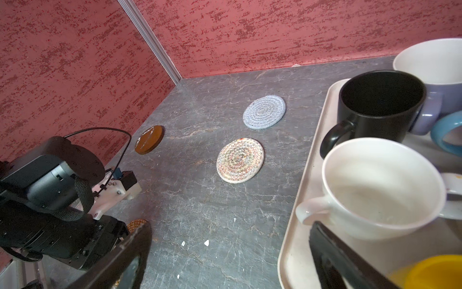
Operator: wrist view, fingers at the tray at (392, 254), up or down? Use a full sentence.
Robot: To face the tray head-on, the arm should shift in its camera frame down.
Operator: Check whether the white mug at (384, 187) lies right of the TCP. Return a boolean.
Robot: true
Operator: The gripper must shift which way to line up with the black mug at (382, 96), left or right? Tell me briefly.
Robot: The black mug at (382, 96) lies to the gripper's right.
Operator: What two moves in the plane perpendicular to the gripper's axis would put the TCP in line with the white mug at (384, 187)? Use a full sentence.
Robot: Move the gripper 18.3 cm to the right and 4.3 cm down.
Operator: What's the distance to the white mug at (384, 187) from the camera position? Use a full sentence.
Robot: From the lens, the white mug at (384, 187) is about 18.8 cm away.
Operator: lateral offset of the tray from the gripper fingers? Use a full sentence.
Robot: With respect to the gripper tips, the lateral displacement of the tray is 18.4 cm to the right.
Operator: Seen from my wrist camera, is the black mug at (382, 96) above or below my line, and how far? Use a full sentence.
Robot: In the wrist camera image, the vertical offset of the black mug at (382, 96) from the gripper's pointing line is 3.6 cm up.
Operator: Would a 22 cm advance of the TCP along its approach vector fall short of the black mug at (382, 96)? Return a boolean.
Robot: false
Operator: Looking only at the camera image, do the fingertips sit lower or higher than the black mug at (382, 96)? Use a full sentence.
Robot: The fingertips are lower in the camera image.
